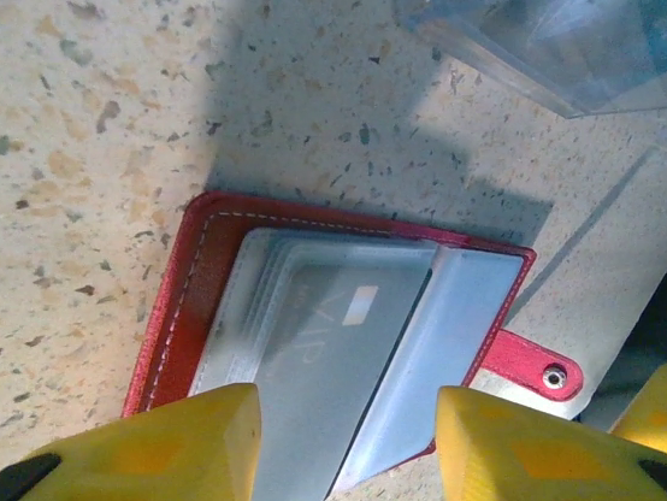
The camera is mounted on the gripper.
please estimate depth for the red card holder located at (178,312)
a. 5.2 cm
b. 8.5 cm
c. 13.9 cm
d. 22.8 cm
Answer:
b
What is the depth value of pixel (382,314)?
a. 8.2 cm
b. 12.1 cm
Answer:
b
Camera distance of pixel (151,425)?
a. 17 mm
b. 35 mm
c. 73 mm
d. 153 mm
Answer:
c
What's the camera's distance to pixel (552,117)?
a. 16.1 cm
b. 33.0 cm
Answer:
a
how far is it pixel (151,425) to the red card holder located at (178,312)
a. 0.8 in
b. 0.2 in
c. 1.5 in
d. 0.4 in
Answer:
a
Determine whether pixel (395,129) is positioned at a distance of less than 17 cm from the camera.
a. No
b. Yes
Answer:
b
